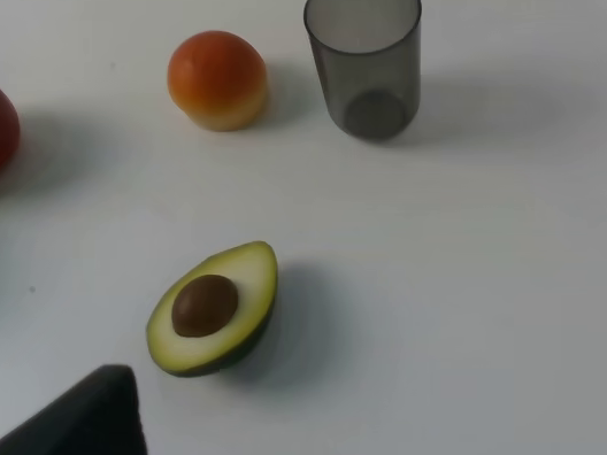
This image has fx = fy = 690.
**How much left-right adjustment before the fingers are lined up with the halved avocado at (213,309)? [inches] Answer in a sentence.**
The left-right offset of the halved avocado at (213,309) with respect to the end effector is 3.4 inches to the left.

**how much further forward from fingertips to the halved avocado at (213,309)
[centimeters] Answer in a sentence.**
The axial distance from the jaws to the halved avocado at (213,309) is 22.6 centimeters.

